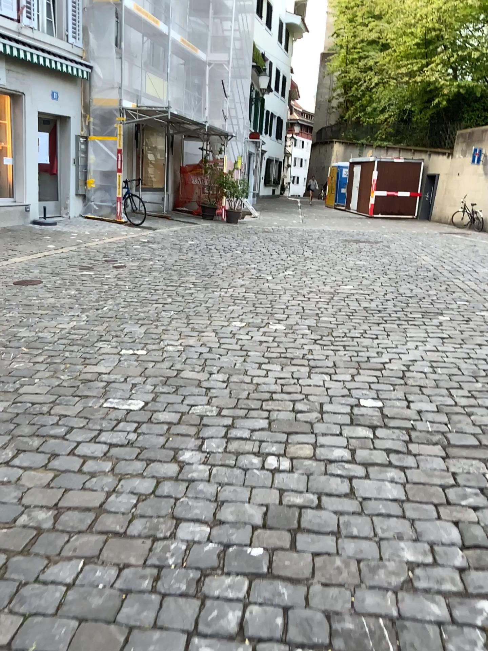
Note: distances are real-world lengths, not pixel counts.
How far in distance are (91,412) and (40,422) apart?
0.26 m

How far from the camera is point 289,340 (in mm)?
4227

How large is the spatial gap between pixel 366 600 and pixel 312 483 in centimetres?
66

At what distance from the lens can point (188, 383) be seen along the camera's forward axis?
335 centimetres

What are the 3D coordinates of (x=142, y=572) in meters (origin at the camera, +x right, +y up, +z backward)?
(-0.34, -0.82, -1.78)

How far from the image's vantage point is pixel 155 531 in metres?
1.99

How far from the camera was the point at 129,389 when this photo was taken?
10.6 feet

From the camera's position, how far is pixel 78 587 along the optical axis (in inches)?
67.6

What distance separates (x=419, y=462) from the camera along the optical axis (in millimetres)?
2490

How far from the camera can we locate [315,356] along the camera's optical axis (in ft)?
12.8

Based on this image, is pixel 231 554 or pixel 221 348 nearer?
pixel 231 554

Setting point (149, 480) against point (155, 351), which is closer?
point (149, 480)

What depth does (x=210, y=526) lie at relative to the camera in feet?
6.63

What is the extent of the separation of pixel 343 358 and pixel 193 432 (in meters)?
1.51

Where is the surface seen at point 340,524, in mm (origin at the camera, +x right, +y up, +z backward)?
(363, -760, -2047)

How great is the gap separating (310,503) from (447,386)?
1601 millimetres

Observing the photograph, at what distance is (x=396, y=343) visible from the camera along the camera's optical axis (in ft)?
13.8

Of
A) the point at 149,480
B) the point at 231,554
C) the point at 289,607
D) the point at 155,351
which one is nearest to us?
the point at 289,607

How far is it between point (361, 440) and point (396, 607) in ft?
3.54

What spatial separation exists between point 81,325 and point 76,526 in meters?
2.68

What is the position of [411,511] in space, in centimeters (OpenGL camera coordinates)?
(66, -74, -213)

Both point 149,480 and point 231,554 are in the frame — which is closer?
point 231,554

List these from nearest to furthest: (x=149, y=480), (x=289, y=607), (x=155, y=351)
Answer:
(x=289, y=607) → (x=149, y=480) → (x=155, y=351)
